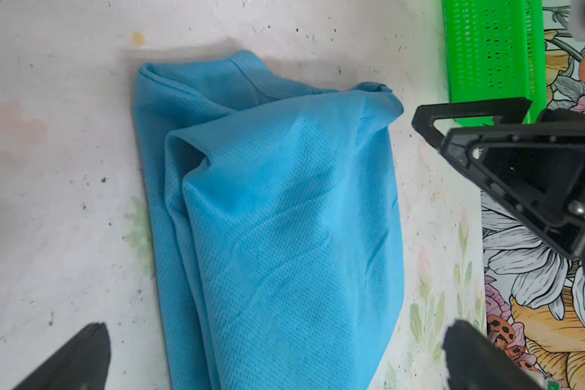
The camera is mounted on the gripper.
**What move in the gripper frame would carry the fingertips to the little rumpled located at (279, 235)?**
right: 0.2 centimeters / down: 2.2 centimeters / forward: 6.9 centimeters

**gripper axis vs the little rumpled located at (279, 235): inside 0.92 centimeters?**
no

